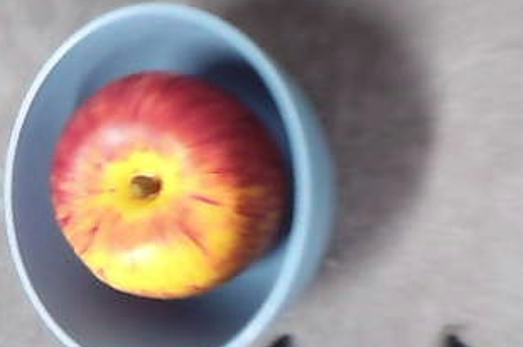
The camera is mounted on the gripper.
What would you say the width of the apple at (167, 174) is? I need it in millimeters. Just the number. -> 73
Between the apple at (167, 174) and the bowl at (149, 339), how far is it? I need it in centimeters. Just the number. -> 6.5
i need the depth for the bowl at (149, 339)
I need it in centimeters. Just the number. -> 26.6
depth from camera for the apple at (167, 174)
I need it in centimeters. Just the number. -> 23.6
